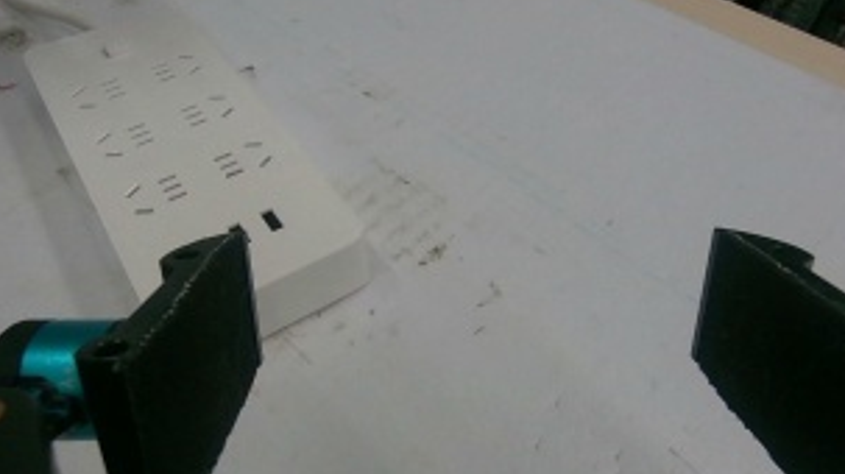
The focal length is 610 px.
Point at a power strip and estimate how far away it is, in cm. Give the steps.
Pixel: (193, 168)
Edges: (102, 216), (279, 127)
Size in pixels = sqrt((279 - 102)^2 + (216 - 127)^2) = 198 px
Actual size ≈ 8.4 cm
Distance from the camera = focal length * actual size / size in pixels = 610 * 8.4 / 198 = 25.9 cm
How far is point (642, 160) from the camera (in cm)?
30.7
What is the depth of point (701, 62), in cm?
36.0
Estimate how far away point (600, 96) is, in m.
0.340
